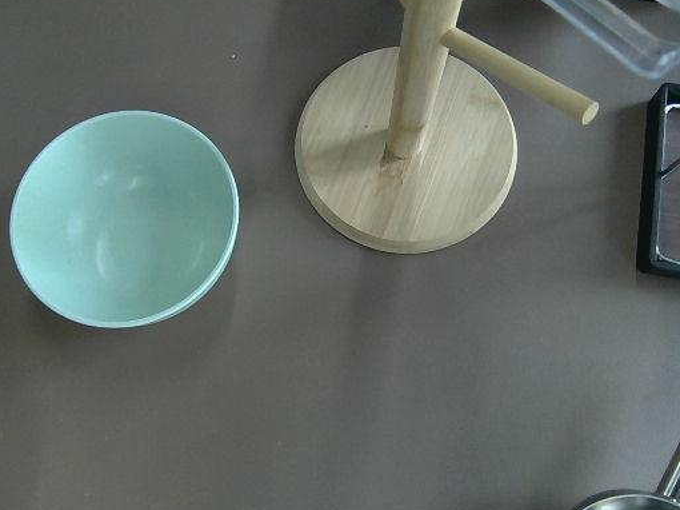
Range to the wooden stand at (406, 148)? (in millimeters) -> 403 mm from the camera.
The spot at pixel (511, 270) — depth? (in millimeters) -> 407 mm.
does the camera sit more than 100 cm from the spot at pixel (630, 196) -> No
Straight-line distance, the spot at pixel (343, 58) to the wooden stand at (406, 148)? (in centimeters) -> Roughly 9.8 cm.
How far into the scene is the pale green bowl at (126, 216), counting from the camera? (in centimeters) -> It's roughly 40.4 cm from the lens.
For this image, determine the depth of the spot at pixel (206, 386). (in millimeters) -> Roughly 384 mm from the viewpoint.
